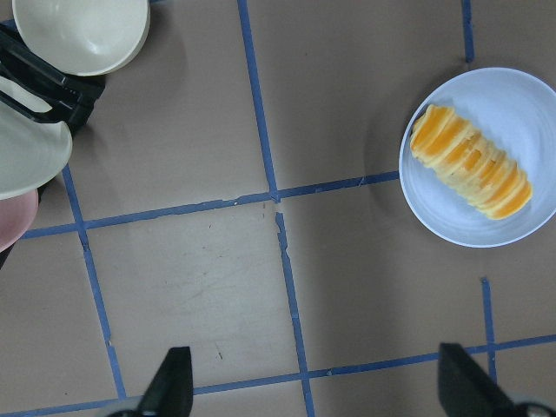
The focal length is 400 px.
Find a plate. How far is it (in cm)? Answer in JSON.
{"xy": [506, 102], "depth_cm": 45.8}
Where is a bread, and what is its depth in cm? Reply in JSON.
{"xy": [467, 162], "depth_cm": 42.8}
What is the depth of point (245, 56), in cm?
45.8
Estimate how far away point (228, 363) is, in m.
0.524
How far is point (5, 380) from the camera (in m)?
0.530
